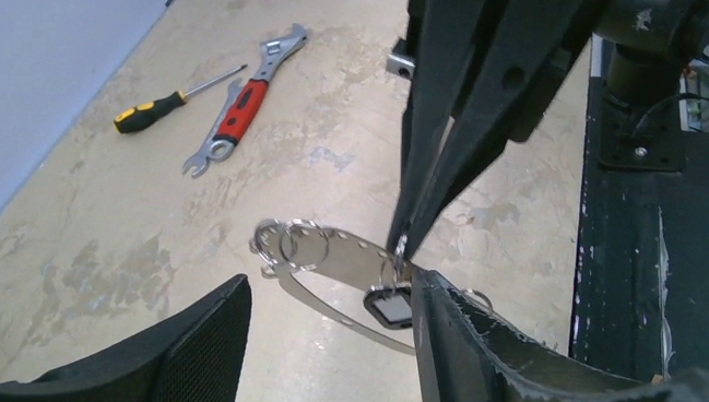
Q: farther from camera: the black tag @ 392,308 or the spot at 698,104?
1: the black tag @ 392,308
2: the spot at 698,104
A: 2
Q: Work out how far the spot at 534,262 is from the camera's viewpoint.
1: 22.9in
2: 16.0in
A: 2
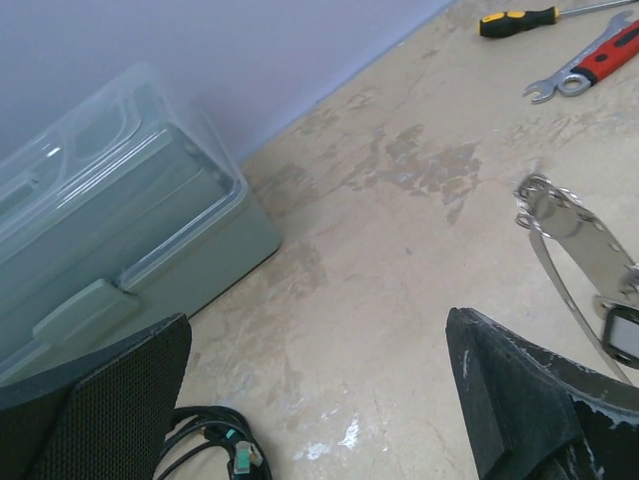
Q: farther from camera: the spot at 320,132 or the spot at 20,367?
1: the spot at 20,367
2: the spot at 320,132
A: 2
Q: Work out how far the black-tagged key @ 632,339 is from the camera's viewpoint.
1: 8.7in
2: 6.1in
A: 2
